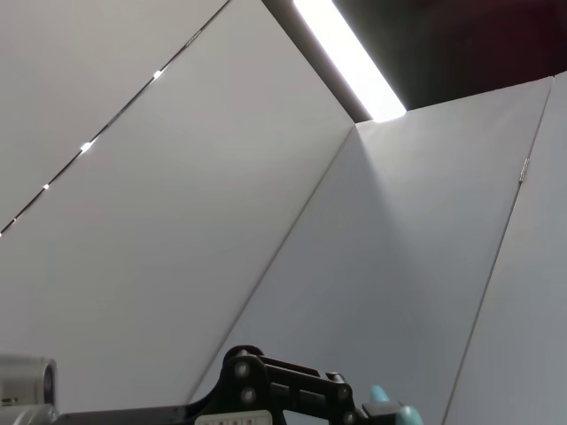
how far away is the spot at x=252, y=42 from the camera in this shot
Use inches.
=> ~42.6 in
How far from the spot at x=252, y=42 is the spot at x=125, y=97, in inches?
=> ~12.4 in
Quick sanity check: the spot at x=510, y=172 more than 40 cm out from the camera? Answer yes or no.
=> yes
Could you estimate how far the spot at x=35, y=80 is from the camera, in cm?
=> ~80.4 cm
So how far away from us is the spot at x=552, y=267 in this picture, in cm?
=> ~63.3 cm
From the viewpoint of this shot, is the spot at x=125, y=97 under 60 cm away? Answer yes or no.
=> no
